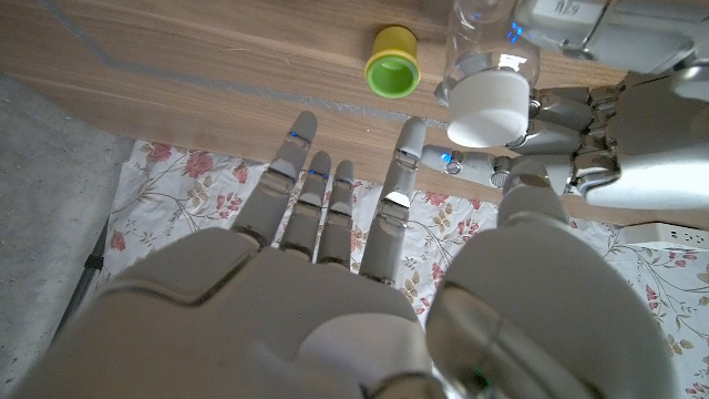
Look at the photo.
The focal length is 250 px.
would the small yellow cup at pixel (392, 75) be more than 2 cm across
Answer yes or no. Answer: yes
